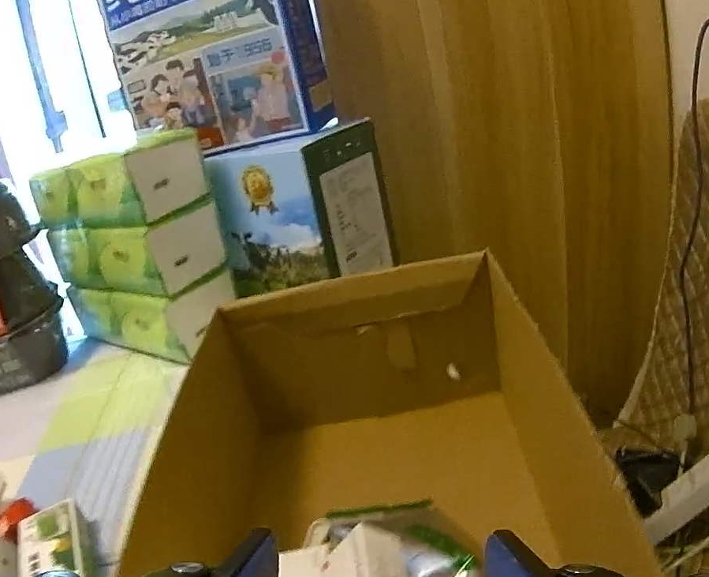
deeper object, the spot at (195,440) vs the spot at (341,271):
the spot at (341,271)
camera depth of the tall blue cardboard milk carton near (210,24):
59.3cm
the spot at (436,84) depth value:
73.8cm
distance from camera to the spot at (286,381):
47.4cm
